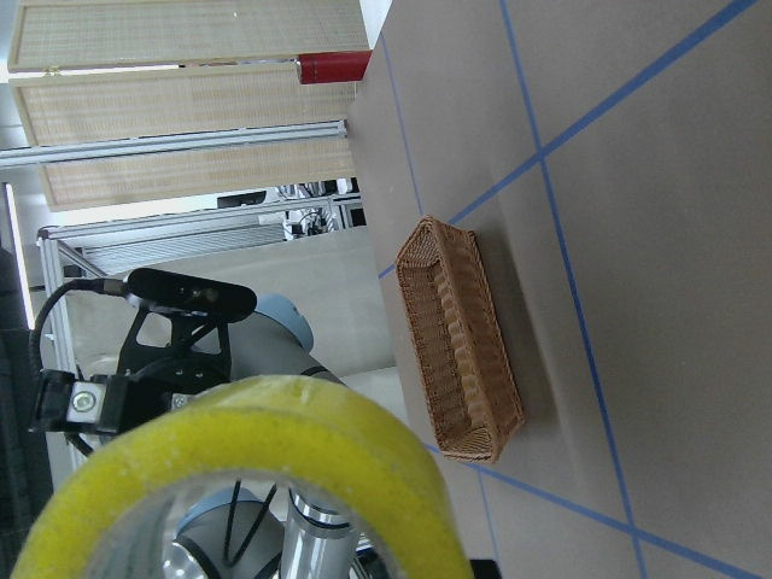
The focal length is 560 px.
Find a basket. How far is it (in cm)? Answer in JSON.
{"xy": [473, 433], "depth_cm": 84.2}
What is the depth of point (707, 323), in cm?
41.8
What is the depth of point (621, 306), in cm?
50.7
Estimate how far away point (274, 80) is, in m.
1.715
